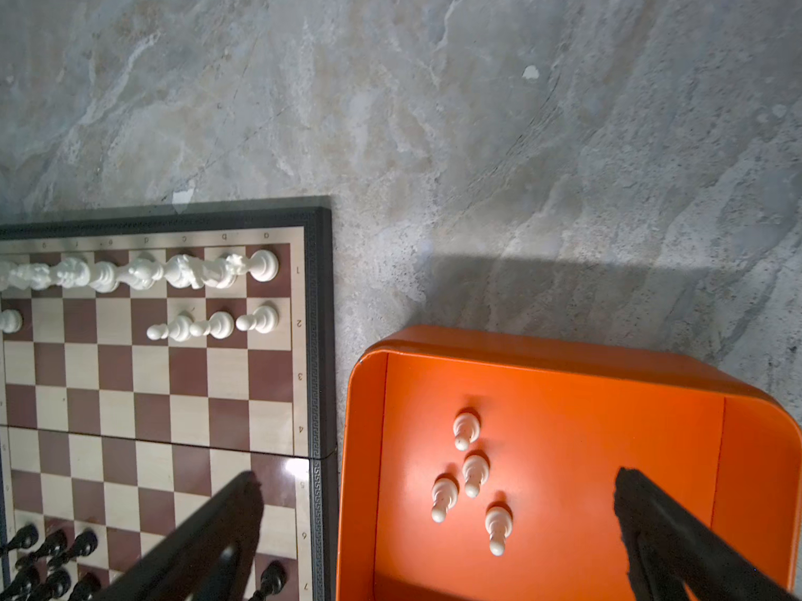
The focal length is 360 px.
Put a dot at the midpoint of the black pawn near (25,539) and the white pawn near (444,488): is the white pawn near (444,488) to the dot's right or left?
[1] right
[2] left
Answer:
[1] right
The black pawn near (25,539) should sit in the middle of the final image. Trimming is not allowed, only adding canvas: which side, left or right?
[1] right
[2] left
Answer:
[2] left
